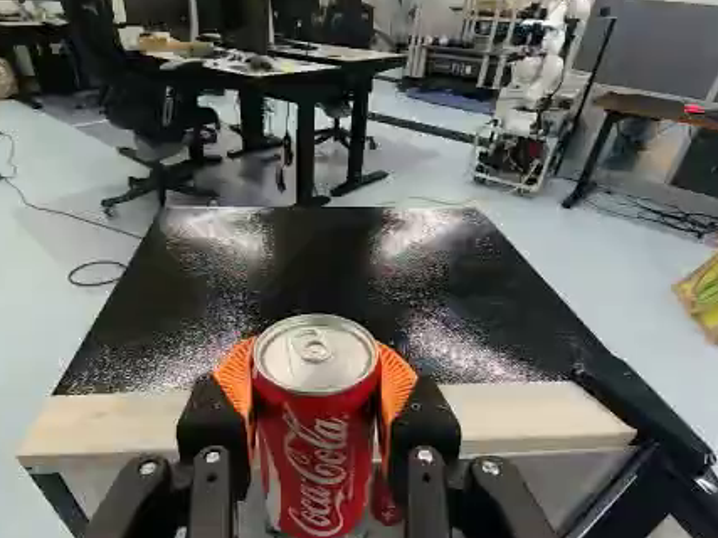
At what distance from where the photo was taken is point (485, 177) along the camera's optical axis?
307.3 centimetres

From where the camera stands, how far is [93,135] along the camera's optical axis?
3308 mm

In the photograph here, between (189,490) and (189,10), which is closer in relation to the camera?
(189,490)

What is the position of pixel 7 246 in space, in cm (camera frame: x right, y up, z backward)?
(-170.7, 11.4, -177.8)

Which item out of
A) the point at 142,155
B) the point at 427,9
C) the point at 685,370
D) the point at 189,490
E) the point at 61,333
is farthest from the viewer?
the point at 427,9

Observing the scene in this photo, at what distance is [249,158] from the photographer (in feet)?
10.40

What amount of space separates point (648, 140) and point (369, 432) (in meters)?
3.56

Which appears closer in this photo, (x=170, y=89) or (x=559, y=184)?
(x=170, y=89)

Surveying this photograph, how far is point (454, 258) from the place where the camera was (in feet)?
1.63

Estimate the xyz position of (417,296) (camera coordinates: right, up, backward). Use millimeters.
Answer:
(60, -30, -421)

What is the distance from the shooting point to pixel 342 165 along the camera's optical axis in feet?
10.53

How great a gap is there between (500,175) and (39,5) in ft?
15.28

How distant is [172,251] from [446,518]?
42.7 cm

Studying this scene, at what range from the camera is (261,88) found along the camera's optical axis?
5.580 feet

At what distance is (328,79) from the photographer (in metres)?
1.86

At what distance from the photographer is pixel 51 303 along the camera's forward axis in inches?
58.12

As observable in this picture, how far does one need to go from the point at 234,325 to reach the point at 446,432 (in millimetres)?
260
